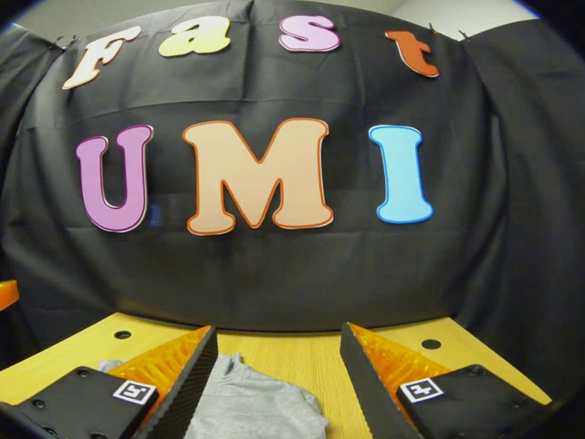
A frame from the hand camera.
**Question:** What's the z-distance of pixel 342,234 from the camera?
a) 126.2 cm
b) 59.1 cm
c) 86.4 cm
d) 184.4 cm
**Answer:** b

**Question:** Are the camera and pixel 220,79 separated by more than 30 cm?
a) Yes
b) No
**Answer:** a

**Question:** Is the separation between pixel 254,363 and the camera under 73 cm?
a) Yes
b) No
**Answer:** a

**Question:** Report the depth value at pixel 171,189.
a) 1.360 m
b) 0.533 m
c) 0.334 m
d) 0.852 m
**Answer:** b

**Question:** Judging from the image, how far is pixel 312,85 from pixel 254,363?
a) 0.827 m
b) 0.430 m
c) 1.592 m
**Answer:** a

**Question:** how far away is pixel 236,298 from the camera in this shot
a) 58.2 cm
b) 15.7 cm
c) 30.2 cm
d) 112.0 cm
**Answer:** a

